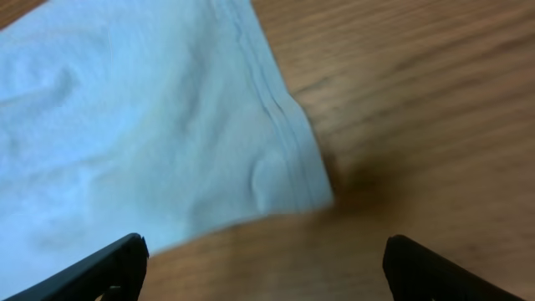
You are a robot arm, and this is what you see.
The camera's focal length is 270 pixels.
* **the cloth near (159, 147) left-right relation to gripper:** Left.
* **tool tip to the cloth along axis:** 3.1 inches.
